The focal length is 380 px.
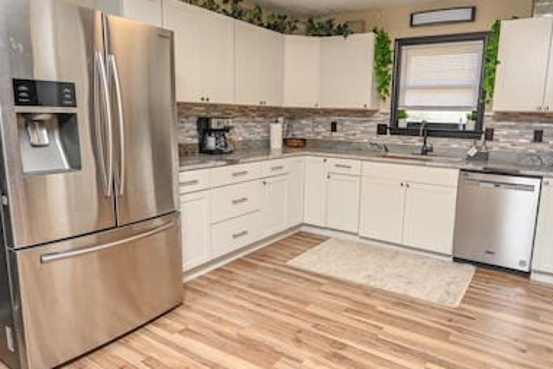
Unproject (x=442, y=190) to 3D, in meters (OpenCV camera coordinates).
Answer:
(1.51, 0.05, 3.30)

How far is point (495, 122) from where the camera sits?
3.54 metres

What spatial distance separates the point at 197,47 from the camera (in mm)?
3218

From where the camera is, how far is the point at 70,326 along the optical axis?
207 centimetres

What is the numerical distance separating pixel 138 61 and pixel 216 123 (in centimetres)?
144

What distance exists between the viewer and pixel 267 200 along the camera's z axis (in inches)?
146

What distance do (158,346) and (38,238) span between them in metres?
0.89

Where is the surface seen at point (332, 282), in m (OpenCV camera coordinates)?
(0.47, 0.79, 3.04)

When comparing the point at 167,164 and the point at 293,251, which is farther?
the point at 293,251

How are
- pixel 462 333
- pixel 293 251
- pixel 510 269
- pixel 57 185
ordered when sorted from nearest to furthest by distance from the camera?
pixel 57 185 < pixel 462 333 < pixel 510 269 < pixel 293 251

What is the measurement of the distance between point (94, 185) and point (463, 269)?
2.93 m

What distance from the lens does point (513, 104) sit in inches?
125

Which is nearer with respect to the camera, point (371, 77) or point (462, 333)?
point (462, 333)

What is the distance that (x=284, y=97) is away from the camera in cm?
431

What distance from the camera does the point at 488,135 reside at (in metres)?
3.57

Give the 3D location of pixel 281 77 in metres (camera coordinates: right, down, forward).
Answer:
(0.08, -1.21, 4.24)

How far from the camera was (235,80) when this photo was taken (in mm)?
3651

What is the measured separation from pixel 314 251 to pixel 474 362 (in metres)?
1.87

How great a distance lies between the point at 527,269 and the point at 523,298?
42 cm

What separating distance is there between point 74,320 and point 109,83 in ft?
4.10

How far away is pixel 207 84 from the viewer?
3382mm

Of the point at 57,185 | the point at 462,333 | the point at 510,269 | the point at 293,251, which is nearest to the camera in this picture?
the point at 57,185
